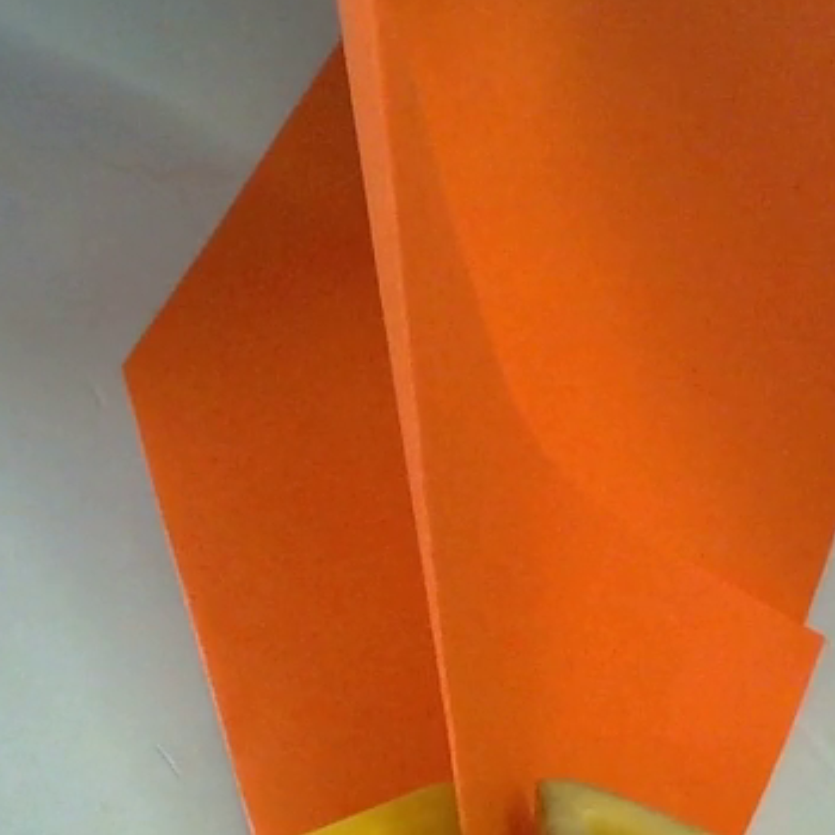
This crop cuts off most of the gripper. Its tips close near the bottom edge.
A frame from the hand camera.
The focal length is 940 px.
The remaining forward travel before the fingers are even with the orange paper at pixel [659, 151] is 8.7 cm.
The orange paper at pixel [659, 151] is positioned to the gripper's right.
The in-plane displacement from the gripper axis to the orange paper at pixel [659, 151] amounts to 2.3 cm to the right and 5.5 cm up.
